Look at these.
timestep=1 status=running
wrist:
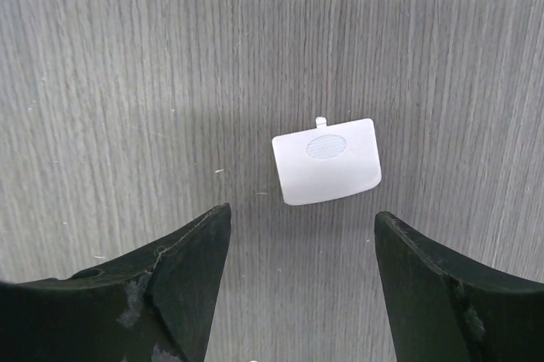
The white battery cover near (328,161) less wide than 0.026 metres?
no
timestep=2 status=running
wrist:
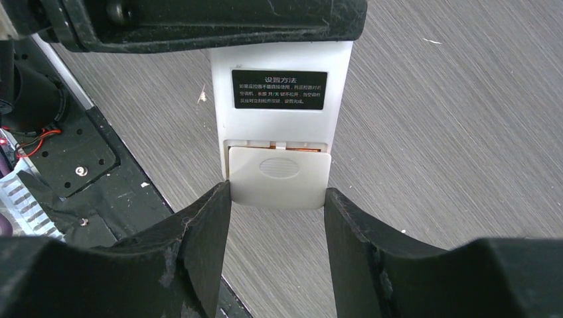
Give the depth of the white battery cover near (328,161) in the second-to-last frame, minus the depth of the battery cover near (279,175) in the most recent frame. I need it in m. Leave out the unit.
0.024
